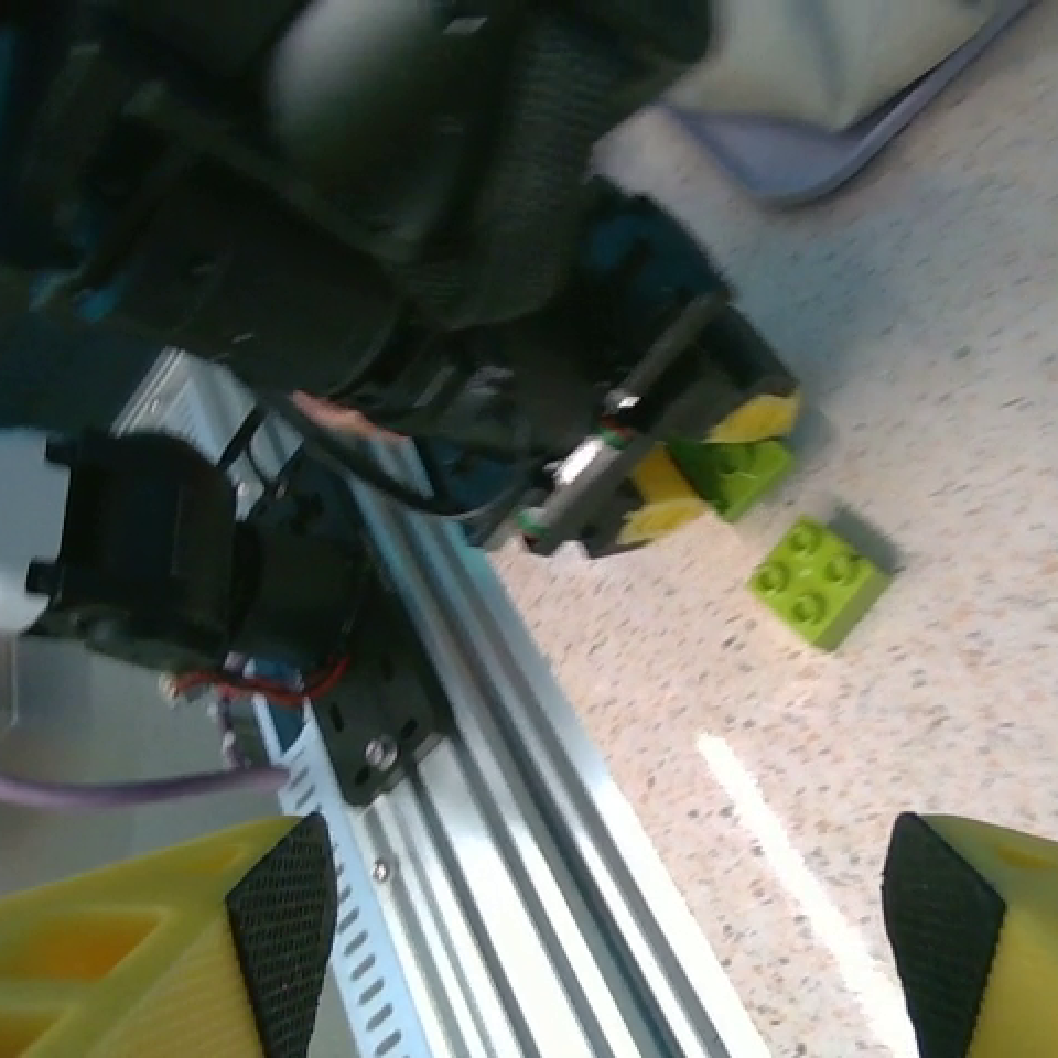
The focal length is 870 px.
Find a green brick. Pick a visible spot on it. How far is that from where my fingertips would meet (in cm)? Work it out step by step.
Where the fingertips would meet: at (609, 858), depth ≈ 9.3 cm
Green brick: at (816, 583), depth ≈ 27.3 cm
Ahead = object depth - fingertip depth = 27.3 - 9.3 = 18.0 cm
Right of the fingertips ≈ 6.8 cm
Down from the fingertips ≈ -2.0 cm
Distance = √(ahead² + right² + down²) = √(18.0² + 6.8² + (-2.0)²) = 19.3 cm
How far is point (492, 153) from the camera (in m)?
0.122
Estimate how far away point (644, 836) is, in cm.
31.0
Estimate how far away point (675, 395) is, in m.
0.216
